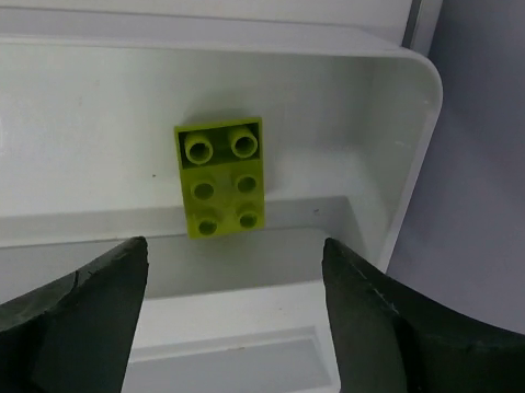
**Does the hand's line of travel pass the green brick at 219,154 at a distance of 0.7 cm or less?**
Nope

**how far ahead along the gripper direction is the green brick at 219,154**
Roughly 1.1 in

